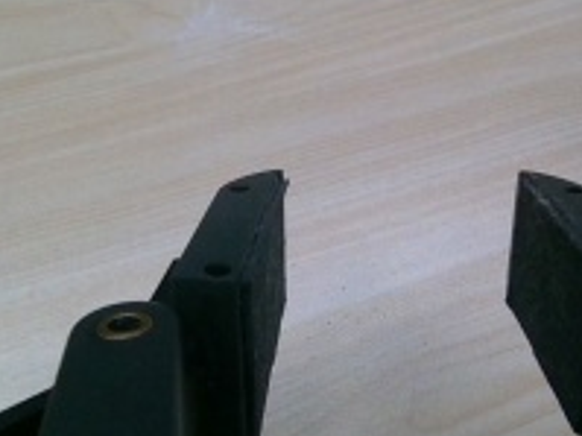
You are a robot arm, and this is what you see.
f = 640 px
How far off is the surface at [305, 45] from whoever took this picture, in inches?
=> The surface at [305, 45] sits about 9.0 inches away.
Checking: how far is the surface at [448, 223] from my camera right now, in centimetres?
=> The camera is 18.3 centimetres from the surface at [448, 223].
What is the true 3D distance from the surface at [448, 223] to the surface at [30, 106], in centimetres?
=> It comes to 13.7 centimetres.
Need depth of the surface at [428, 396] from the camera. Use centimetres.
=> I'd say 15.2 centimetres.
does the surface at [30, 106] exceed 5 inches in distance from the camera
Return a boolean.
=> true
